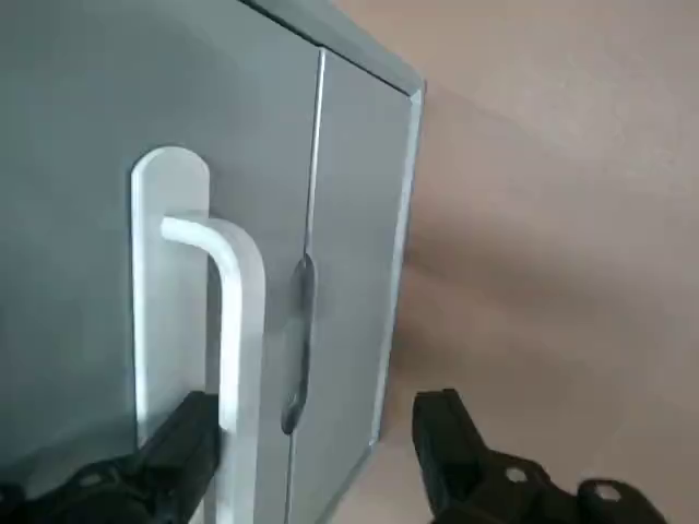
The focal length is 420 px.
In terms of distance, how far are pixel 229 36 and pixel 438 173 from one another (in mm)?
231

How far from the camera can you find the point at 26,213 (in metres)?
0.10

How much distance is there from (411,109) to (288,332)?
0.21 meters

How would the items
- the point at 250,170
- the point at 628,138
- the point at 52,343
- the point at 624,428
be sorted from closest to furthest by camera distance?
the point at 52,343, the point at 250,170, the point at 628,138, the point at 624,428

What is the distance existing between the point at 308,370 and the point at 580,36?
0.29 m

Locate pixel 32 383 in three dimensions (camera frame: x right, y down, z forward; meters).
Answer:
(-0.081, 0.030, 0.106)

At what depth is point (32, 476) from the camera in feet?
0.36

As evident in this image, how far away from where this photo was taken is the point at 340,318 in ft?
0.92

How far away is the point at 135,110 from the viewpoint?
0.390ft

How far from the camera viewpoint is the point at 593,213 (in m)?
0.31

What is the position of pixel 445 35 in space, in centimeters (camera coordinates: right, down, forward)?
(7.2, -18.0, 32.7)

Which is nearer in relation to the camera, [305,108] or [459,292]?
[305,108]

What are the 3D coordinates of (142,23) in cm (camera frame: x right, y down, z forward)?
(-5.9, -6.8, 11.6)

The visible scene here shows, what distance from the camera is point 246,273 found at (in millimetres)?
124

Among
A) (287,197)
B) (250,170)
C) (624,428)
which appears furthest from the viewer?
(624,428)

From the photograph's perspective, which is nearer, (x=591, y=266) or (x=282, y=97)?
(x=282, y=97)

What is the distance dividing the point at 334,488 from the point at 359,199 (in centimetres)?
22.6

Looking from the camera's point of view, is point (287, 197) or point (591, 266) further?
point (591, 266)

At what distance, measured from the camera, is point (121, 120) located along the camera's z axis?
11.6 cm

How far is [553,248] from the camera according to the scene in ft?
1.06

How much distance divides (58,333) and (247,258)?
0.05 metres

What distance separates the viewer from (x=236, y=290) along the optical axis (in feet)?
0.40

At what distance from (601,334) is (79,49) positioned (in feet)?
1.16
